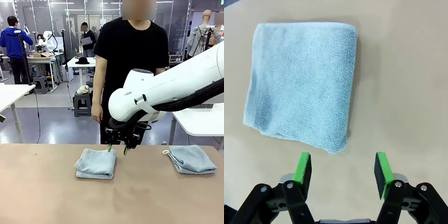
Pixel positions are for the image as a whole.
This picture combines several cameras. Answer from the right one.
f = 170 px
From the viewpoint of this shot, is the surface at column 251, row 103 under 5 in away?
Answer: Nope.
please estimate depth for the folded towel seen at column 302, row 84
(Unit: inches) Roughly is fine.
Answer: 10 in.
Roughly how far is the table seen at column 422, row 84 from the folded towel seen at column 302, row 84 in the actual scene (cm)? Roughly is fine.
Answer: 18 cm.
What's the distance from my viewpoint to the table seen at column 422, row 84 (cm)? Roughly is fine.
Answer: 22 cm.
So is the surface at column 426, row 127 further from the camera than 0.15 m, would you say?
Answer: Yep.
